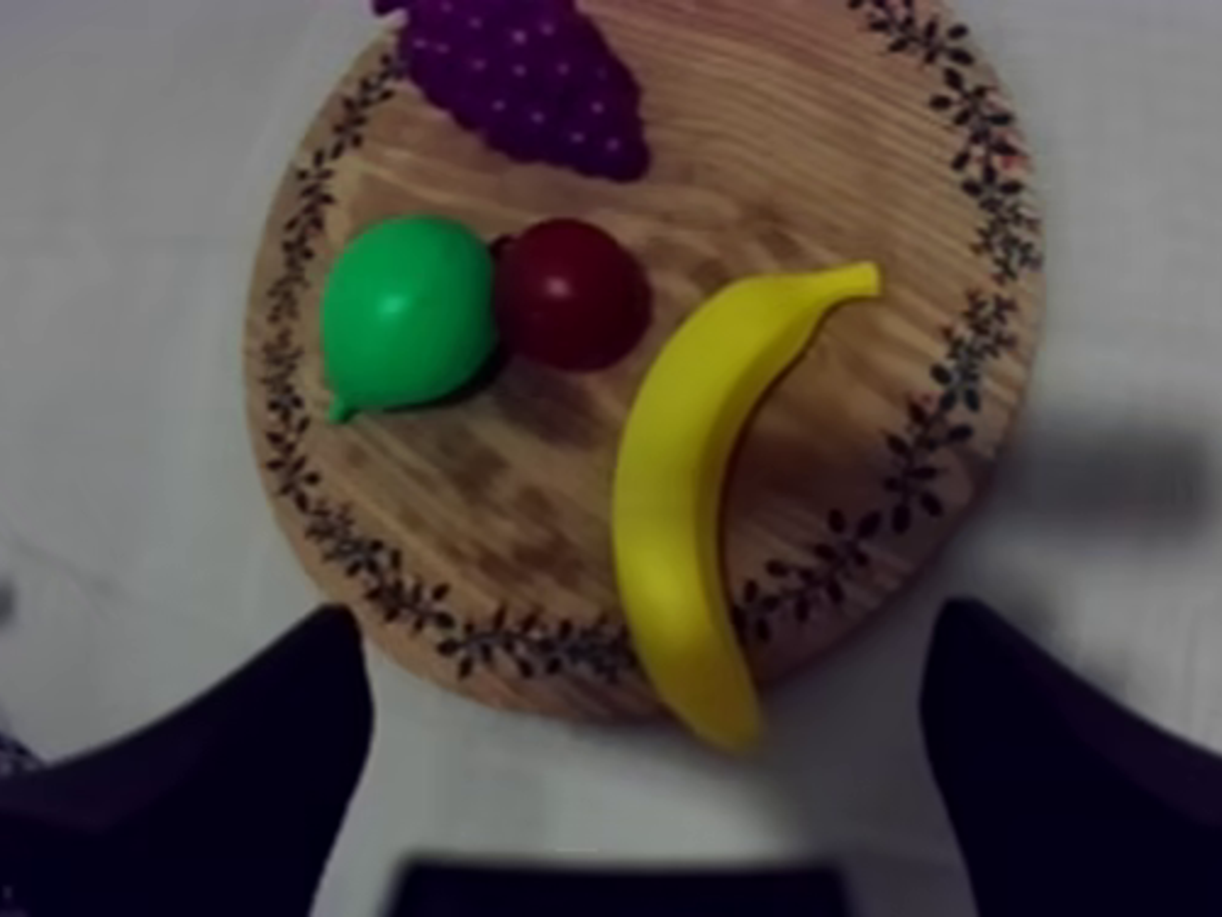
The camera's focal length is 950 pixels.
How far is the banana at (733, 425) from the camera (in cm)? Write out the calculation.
Actual size ≈ 12.7 cm
Opposite edges: (659, 694), (776, 273)
Apparent size = √((776 - 659)² + (694 - 273)²) = 437 px
Distance = focal length × actual size / apparent size = 950 × 12.7 / 437 = 27.6 cm
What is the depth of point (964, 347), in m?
0.273
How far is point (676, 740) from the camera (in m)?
0.293
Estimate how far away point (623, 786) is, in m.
0.296
